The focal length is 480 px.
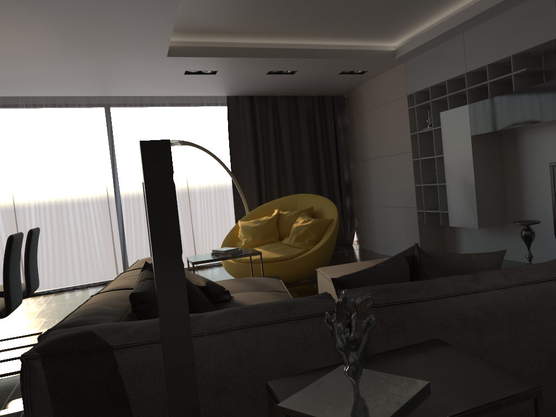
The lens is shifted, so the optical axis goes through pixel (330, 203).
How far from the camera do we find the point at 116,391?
1.51 m

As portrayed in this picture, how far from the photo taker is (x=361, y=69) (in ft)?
19.8

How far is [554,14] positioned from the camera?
382cm

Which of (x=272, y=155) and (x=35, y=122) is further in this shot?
(x=272, y=155)

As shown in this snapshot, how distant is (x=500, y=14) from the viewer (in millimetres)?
4343

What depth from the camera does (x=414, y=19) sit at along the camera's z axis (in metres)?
4.86

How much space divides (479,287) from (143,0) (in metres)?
2.96

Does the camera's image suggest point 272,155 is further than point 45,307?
Yes

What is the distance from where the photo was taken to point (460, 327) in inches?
69.4

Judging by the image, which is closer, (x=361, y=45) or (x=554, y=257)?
(x=554, y=257)

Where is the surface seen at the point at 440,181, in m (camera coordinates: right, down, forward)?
(1.27, -0.26, 5.52)

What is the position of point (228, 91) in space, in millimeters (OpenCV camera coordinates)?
(-1415, -1556, 6619)

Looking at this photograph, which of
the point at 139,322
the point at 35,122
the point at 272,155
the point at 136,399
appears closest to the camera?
the point at 136,399

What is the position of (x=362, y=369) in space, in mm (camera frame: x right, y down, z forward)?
(92, 475, 1369)

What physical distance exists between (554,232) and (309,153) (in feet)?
13.8

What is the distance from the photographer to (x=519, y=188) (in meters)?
4.87

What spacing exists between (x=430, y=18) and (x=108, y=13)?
3.03 m

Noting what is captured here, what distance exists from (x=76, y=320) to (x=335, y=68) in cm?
467

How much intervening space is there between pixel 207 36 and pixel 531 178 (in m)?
3.51

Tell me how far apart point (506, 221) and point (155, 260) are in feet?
14.8

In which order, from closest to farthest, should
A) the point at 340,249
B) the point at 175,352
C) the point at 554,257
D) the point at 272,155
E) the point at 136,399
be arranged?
the point at 175,352, the point at 136,399, the point at 554,257, the point at 272,155, the point at 340,249

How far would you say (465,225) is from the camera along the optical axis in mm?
5135

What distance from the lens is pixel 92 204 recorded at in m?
6.50
